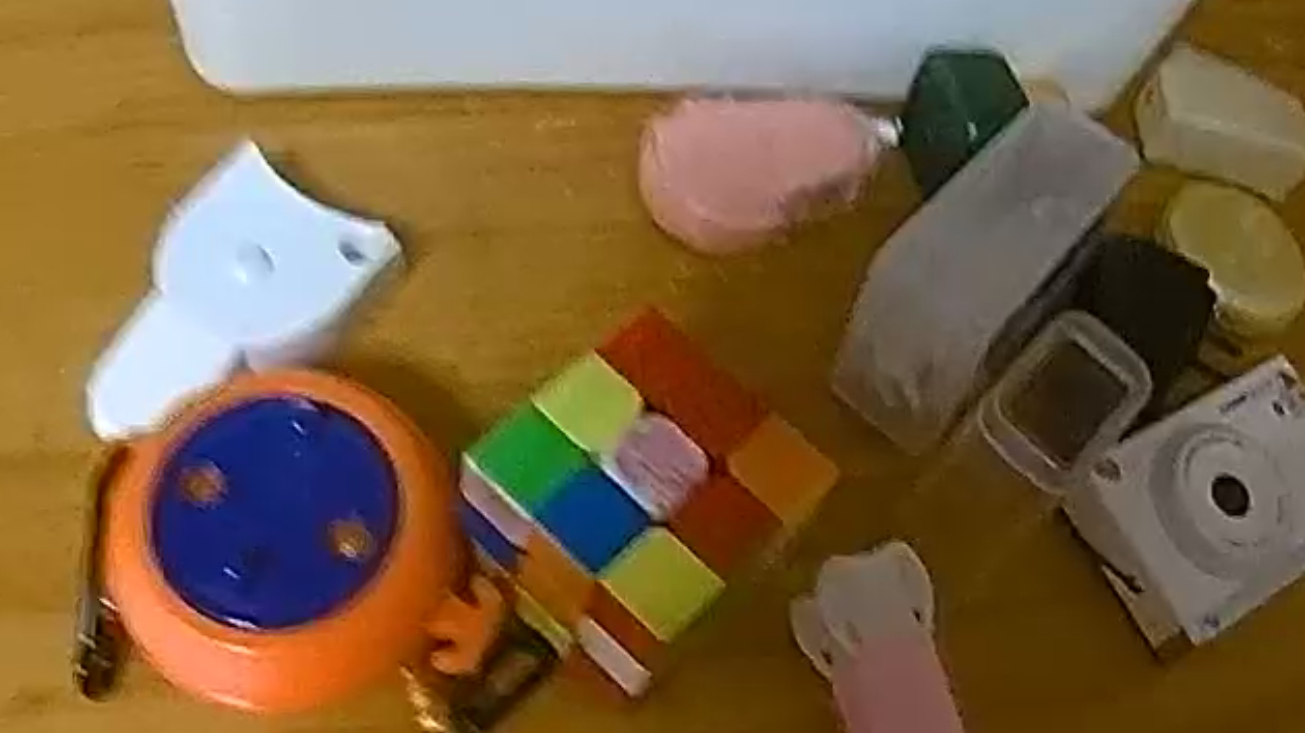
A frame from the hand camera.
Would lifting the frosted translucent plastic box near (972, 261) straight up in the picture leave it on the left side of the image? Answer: no
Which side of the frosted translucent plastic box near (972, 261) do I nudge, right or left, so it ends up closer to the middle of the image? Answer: right
